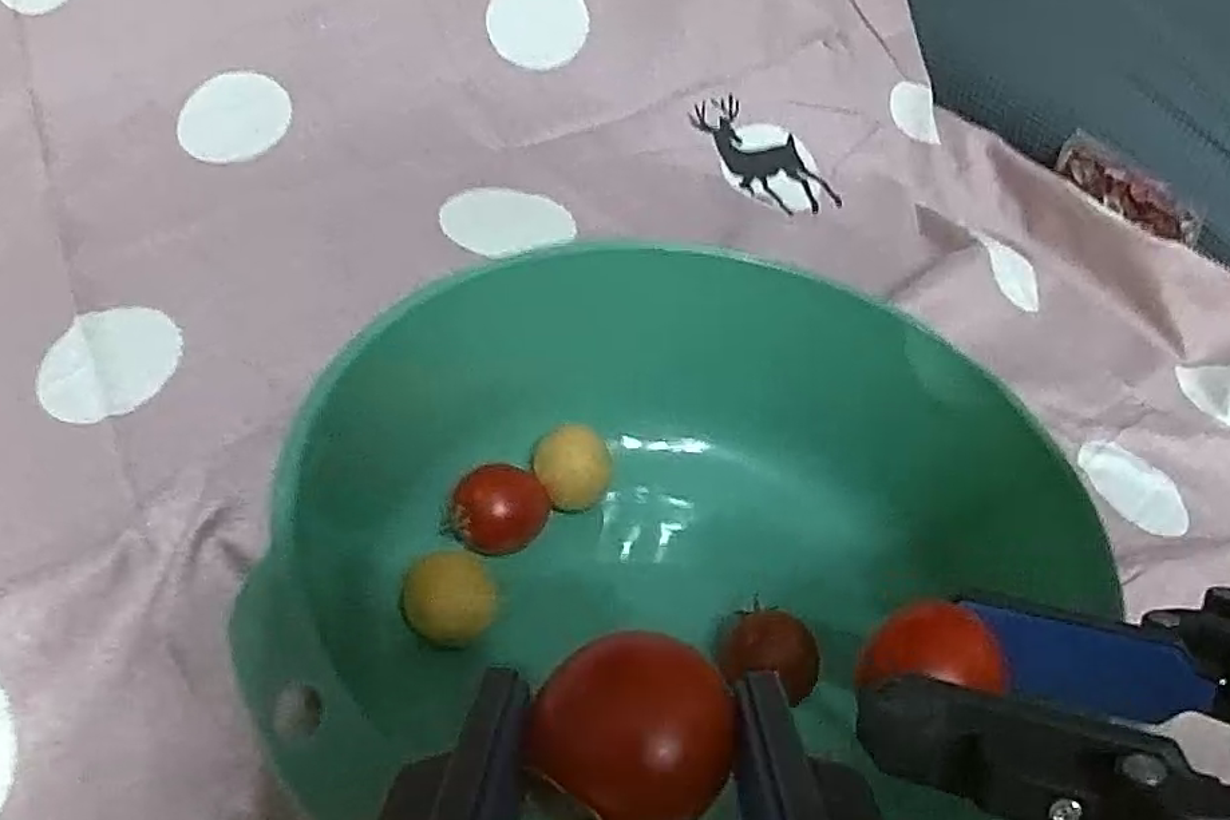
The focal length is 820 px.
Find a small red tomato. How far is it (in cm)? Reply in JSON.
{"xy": [502, 506], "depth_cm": 24.4}
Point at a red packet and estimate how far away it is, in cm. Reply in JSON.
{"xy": [1126, 183], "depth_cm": 50.3}
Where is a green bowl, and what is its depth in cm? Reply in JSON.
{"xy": [906, 364], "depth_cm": 25.4}
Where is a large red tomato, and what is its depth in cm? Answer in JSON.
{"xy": [633, 740], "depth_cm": 10.3}
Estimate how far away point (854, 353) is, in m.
0.262
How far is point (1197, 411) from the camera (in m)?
0.447
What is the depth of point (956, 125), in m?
0.576
